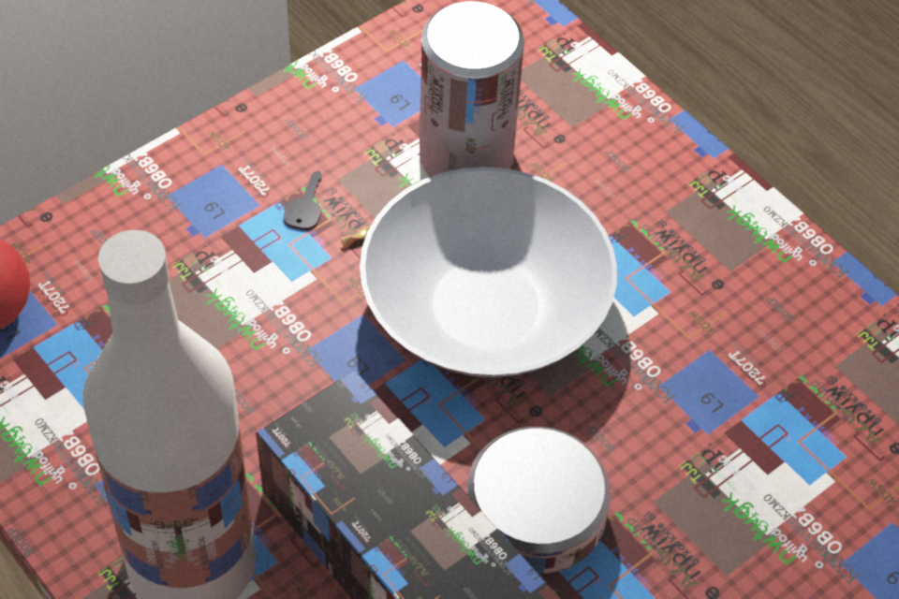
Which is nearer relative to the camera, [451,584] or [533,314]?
[451,584]

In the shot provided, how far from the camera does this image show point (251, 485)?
1.07 m

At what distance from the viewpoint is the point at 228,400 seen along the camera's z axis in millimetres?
885

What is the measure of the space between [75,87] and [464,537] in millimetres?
809

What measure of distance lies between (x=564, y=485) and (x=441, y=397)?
0.375 ft

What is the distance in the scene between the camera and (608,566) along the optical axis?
1.05 m

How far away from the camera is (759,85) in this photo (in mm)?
2374

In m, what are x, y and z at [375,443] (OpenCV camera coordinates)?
(-0.042, 0.082, 1.010)

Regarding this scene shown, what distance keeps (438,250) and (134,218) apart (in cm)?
20.7

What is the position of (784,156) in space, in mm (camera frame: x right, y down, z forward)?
(438, -187, 2302)

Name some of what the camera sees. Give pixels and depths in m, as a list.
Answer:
- can (469, 88): 1.121 m
- bottle (167, 437): 0.864 m

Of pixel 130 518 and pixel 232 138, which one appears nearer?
pixel 130 518

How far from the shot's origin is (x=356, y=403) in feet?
3.36

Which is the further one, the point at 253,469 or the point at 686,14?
the point at 686,14

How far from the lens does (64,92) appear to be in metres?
1.62

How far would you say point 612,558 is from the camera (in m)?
1.05

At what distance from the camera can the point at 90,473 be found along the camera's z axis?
107.4 centimetres

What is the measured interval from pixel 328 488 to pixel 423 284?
209 millimetres
